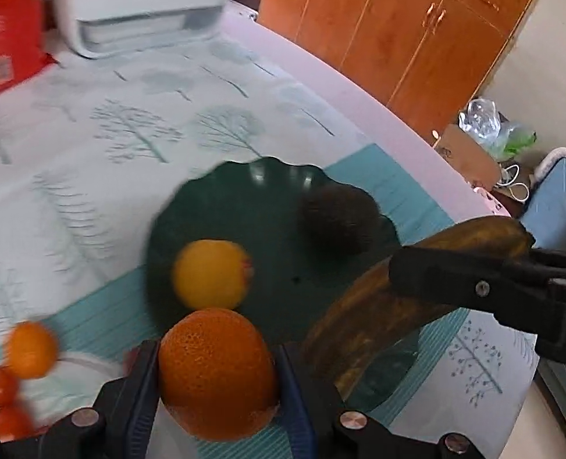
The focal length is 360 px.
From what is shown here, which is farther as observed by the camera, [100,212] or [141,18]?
[141,18]

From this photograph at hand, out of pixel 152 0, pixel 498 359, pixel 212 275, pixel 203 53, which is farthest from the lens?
pixel 203 53

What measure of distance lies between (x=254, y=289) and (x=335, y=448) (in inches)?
8.51

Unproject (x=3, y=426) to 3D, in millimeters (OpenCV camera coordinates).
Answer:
(-169, 123, 146)

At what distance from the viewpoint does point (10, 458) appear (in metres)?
0.050

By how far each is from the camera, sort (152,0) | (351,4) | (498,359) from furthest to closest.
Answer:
1. (351,4)
2. (152,0)
3. (498,359)

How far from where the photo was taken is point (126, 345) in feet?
0.757

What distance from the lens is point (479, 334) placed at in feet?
1.127

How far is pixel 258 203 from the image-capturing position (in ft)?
1.083

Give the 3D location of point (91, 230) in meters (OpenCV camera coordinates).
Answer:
(-0.162, -0.001, 0.274)

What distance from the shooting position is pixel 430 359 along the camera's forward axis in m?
0.307

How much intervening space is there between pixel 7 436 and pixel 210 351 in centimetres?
17.8

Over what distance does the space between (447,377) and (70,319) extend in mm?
339

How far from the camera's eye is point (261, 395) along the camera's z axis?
0.099m

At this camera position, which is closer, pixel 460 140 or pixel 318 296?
pixel 318 296

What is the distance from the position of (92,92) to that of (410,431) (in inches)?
19.93

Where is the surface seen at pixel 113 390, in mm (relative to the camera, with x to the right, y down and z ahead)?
(-45, 44, 82)

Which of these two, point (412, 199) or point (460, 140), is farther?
point (460, 140)

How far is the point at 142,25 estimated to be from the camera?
434 millimetres

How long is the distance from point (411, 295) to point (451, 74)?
1.790m

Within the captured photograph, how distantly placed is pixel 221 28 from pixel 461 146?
4.077 ft

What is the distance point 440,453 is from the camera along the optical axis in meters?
0.065

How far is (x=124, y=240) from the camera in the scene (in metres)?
0.279
